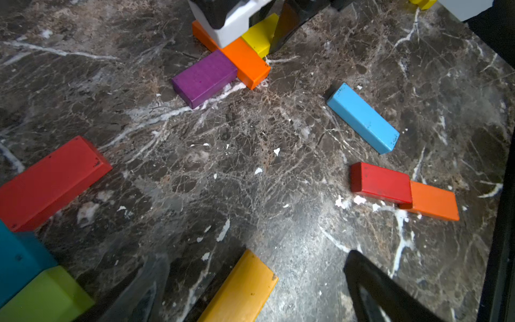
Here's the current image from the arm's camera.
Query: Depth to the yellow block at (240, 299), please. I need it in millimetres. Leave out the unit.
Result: 128
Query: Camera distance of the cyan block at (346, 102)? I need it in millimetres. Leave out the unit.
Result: 204
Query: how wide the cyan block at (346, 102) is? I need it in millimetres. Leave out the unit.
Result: 31
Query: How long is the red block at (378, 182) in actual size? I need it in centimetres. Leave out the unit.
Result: 6.5
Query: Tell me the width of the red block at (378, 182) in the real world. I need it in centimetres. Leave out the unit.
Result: 3.2
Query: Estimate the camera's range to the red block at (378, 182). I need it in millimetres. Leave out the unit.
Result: 184
